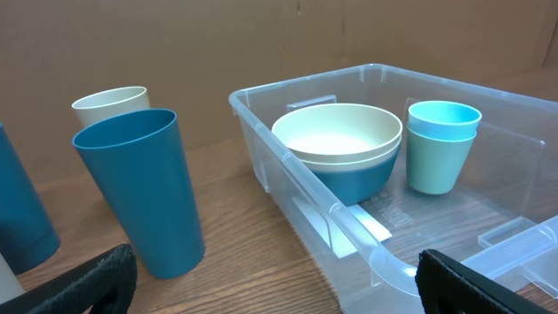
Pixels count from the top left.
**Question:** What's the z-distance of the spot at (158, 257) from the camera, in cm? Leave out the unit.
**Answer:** 29.6

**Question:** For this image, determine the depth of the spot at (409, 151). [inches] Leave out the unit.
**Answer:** 14.3

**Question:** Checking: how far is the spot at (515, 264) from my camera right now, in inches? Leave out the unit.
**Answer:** 5.6

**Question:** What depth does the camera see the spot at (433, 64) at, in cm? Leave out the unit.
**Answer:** 72.8

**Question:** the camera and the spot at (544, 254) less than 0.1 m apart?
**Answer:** no

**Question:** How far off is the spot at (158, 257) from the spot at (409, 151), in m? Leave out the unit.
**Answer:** 0.319

